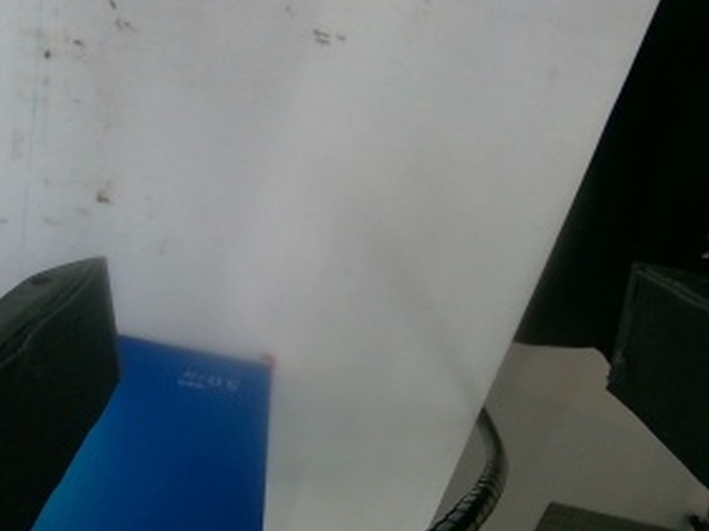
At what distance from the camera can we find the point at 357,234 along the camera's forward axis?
1.024 ft

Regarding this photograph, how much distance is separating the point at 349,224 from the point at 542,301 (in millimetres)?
241

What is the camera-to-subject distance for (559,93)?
299mm

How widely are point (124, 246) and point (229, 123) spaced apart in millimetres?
92

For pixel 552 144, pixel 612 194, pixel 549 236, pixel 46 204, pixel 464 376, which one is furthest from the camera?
pixel 612 194

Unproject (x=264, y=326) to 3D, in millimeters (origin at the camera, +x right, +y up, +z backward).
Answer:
(-55, -37, -326)

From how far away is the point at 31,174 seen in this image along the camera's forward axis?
0.906 ft

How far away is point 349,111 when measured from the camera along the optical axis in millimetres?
287

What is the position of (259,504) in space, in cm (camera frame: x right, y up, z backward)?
(-4.2, -10.4, -23.4)

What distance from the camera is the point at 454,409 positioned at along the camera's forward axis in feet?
1.198

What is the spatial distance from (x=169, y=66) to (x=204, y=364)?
0.165m

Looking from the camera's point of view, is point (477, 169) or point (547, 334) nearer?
point (477, 169)

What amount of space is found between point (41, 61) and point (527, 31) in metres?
0.246

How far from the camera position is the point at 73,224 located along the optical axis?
289mm

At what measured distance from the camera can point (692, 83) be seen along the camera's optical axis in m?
0.395

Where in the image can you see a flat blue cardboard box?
(156, 462)

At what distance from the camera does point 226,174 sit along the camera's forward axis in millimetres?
290

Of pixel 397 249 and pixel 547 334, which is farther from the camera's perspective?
pixel 547 334
